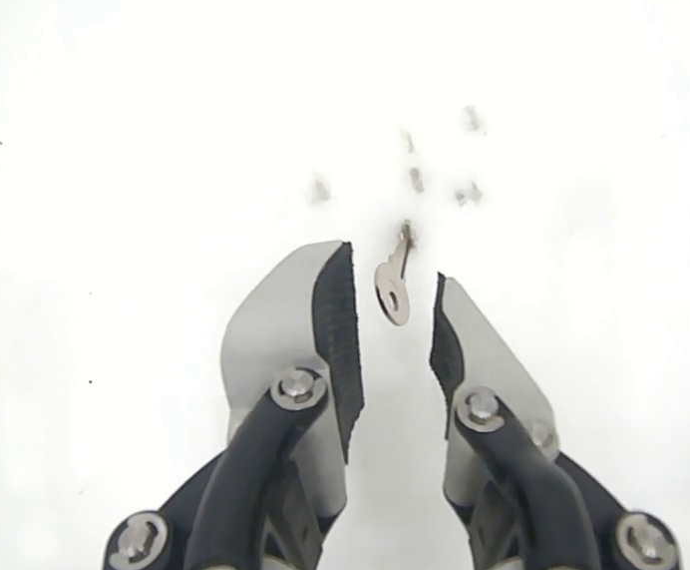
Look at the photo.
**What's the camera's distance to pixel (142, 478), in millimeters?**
161 millimeters

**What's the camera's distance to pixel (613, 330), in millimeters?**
152 millimeters

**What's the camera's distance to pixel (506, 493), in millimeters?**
72 millimeters

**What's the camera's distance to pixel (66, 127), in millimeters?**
170 millimeters

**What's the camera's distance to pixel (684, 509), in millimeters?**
147 millimeters

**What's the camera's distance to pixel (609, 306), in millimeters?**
153 millimeters

